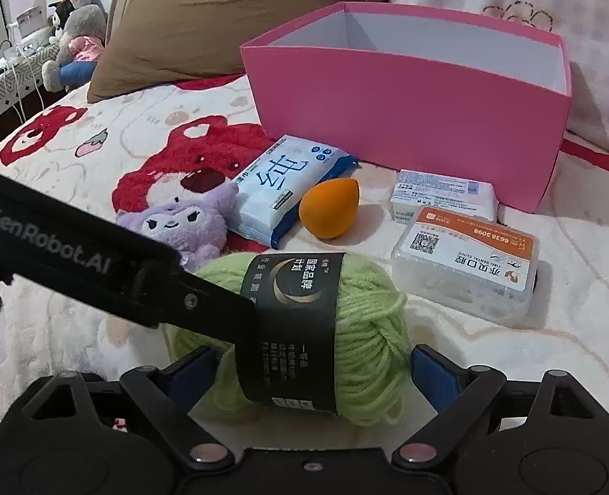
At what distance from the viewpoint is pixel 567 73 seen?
0.202 meters

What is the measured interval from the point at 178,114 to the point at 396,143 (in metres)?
0.343

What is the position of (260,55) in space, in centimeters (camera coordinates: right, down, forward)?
(-4.1, -17.7, 29.1)

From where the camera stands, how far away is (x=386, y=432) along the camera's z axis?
6.23 inches

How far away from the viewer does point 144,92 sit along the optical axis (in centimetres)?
58.6

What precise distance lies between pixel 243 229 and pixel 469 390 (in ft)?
0.752

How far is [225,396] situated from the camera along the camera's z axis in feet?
0.515

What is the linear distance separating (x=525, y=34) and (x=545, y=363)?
13.81 inches

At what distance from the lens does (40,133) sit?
1.867 feet

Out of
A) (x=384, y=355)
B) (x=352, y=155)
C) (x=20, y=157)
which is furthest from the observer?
(x=20, y=157)

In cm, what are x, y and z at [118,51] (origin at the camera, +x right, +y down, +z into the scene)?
(-38.8, -41.5, 58.3)

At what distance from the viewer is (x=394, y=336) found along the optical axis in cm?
14.1

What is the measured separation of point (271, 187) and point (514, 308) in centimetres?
20.6

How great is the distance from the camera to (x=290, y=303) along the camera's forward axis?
14.9cm

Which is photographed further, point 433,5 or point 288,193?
point 433,5

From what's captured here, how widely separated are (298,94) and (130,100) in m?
0.453

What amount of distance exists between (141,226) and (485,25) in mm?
419

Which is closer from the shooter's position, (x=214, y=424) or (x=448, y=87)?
(x=214, y=424)

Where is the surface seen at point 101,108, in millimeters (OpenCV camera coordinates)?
(-409, -286, 592)

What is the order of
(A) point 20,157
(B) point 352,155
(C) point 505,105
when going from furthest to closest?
(A) point 20,157, (B) point 352,155, (C) point 505,105

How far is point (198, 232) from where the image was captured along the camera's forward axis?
0.858 feet

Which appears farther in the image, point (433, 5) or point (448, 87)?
point (433, 5)

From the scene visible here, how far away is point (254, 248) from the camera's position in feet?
0.891
